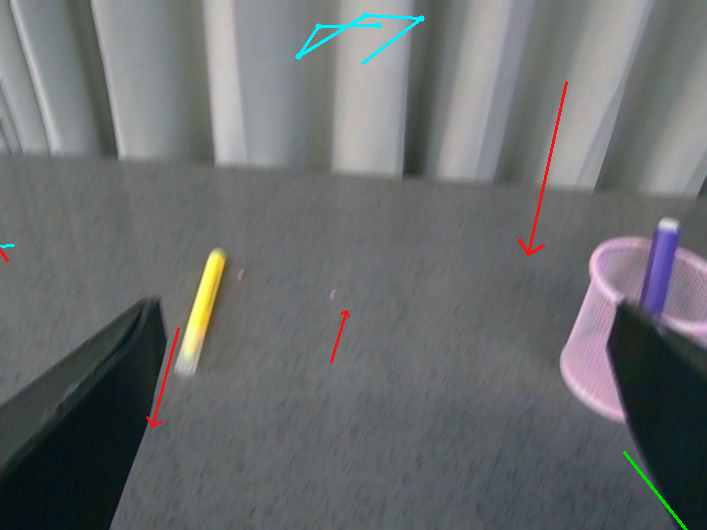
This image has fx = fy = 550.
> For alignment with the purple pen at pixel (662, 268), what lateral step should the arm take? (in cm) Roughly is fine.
22 cm right
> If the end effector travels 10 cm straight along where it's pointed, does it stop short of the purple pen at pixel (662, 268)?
yes
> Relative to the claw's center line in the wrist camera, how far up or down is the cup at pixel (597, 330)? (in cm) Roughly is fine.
19 cm down
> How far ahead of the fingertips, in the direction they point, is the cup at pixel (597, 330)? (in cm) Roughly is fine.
20 cm
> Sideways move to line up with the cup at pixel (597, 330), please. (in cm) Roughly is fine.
17 cm right
